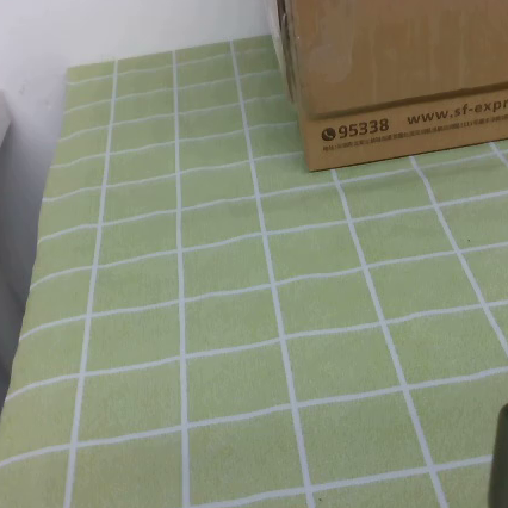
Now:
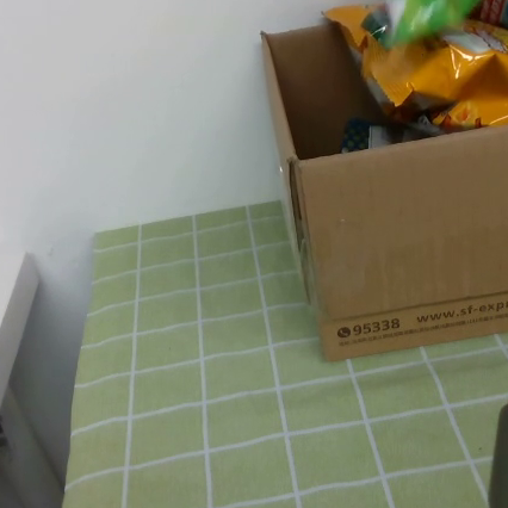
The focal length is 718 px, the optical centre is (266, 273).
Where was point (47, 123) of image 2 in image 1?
out of view
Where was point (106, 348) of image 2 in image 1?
[77, 167]
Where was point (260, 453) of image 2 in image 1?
[236, 251]
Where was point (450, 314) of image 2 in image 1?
[443, 114]
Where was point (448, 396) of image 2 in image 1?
[438, 196]
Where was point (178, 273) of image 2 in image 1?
[155, 101]
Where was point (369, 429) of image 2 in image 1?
[352, 227]
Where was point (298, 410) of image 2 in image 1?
[278, 214]
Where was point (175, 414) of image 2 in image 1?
[148, 220]
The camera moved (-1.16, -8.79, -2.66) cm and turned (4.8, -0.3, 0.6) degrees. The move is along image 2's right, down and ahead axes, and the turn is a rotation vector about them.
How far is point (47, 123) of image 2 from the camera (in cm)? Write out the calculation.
Same point in image 1: out of view, so can't triangulate
Estimated depth ~ 60.9 cm
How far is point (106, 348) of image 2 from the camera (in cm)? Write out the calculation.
Same point in image 1: (77, 167)
Lens distortion: small
Corrected for the turn = (77, 167) rotated by (-4.8, 0.3, -0.6) degrees = (82, 230)
Parallax in y = 230 - 348 = -118 px
Pixels from centre = 230 - 273 = -43 px
Depth = (focal length * move down - pixels from centre * move ahead) / parallax = (718 * (-8.79) - (-43) * (-2.66)) / (-118) = (-6311.22 - 114.38) / (-118) = -6425.6 / (-118) = 54.5 cm
